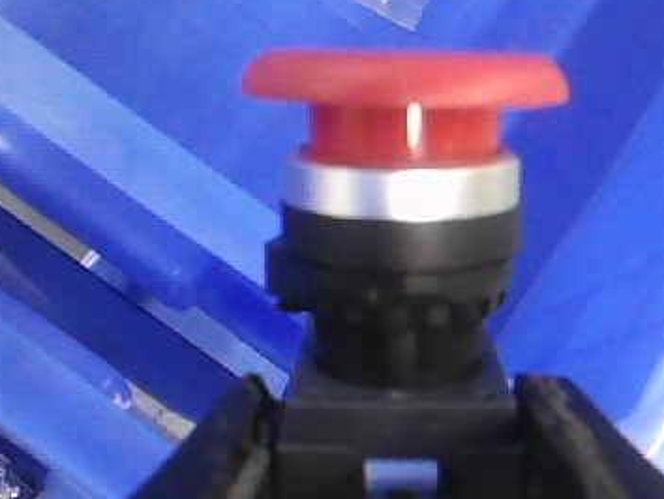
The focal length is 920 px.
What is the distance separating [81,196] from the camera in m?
0.211

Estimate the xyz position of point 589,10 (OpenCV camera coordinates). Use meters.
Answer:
(0.120, -0.111, 0.420)

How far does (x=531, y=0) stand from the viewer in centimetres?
41.7

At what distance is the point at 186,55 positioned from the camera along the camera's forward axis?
1.242ft

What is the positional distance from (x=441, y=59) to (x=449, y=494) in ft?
0.164

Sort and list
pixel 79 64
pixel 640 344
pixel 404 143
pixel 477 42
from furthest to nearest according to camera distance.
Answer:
pixel 477 42 → pixel 79 64 → pixel 640 344 → pixel 404 143

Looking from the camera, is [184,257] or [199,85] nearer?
[184,257]

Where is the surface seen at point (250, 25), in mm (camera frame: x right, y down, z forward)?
(-34, -94, 388)

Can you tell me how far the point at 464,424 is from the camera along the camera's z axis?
10.6 cm

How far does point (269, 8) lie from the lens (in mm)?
392

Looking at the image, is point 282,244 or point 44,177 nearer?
point 282,244

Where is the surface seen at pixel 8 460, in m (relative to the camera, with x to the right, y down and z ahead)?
(-0.101, 0.066, 0.300)

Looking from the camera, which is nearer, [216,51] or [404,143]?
[404,143]

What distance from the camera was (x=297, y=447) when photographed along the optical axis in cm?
10.7

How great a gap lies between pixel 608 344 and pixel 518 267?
0.133m

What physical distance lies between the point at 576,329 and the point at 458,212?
0.200 meters

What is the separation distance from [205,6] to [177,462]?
317mm

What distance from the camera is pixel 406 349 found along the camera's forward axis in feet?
0.354

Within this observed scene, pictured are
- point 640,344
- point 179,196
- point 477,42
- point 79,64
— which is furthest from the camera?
point 477,42

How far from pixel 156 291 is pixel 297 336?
4.4cm

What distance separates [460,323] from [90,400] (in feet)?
0.326

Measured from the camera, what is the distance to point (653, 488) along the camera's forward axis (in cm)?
8.5

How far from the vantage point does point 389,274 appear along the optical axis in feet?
0.338
